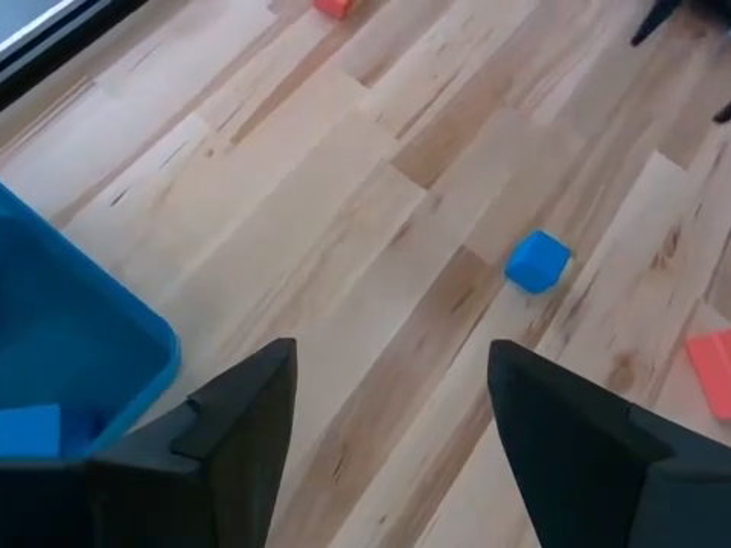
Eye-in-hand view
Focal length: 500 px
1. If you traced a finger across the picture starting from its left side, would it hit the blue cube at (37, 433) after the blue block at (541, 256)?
no
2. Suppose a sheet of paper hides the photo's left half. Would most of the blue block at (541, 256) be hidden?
no
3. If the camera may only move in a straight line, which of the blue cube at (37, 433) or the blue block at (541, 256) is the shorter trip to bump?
the blue cube
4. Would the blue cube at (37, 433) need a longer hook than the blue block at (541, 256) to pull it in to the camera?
no
